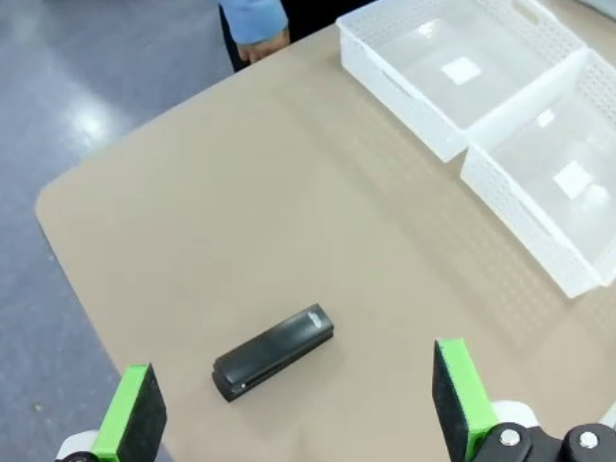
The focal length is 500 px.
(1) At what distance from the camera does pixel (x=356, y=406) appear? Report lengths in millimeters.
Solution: 449
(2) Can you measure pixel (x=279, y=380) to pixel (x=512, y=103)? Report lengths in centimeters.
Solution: 38.9
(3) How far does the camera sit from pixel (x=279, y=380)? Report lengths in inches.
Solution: 18.0
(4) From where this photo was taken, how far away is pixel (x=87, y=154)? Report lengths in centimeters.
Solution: 163.4
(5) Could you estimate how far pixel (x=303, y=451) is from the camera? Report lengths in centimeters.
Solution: 42.8
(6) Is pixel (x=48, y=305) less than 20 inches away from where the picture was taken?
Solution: No.
